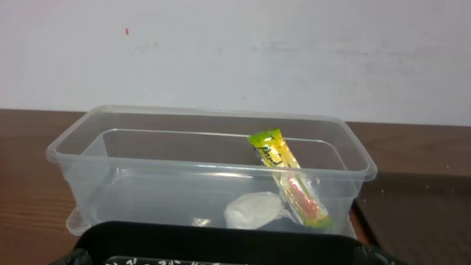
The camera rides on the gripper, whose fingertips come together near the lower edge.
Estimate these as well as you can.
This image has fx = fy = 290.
Question: Along the approach vector, what's the offset from the TCP to the green-and-orange snack wrapper at x=266, y=141, in millimetres? Just the number.
Answer: 246

Question: Camera view: the green-and-orange snack wrapper at x=266, y=141 left or right of the gripper?
Answer: right

